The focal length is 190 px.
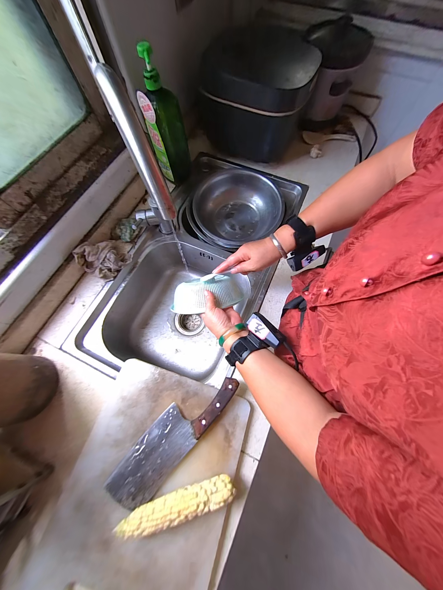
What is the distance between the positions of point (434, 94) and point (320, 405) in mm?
1046

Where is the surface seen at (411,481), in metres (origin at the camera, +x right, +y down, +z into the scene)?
(0.122, 0.120, 0.123)

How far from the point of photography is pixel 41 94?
36.1 centimetres

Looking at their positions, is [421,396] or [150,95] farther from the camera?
[150,95]

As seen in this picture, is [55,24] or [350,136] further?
[350,136]

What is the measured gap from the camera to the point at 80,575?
0.32 metres

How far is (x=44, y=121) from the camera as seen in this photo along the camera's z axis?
37.6cm

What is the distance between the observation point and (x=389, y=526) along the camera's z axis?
0.13m

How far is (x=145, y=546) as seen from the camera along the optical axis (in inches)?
12.95

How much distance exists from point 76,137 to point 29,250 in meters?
0.27

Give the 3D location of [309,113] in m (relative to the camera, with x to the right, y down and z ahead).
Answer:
(0.292, -0.603, 0.638)

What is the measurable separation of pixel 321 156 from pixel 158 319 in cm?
79.1

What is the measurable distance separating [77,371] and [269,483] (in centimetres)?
131.9

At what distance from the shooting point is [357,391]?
0.511 feet

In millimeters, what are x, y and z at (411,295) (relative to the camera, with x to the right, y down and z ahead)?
(137, 1, 138)

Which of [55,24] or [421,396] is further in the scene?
[55,24]

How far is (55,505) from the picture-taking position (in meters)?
0.35

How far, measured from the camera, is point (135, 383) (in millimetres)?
418

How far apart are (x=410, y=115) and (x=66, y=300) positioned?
4.141 feet

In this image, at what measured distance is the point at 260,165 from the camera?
2.135 ft

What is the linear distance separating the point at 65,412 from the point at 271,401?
0.46 metres

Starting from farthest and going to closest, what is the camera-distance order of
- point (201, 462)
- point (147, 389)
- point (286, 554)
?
1. point (286, 554)
2. point (147, 389)
3. point (201, 462)

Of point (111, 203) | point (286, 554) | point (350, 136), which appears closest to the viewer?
point (111, 203)
